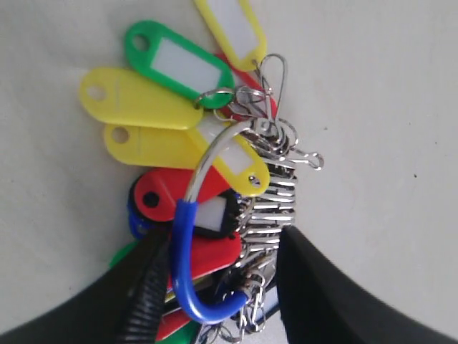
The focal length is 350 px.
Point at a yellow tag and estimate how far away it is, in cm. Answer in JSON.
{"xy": [117, 96], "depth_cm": 12.3}
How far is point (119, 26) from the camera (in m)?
0.13
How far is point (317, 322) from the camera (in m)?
0.08
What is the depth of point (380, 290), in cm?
25.9
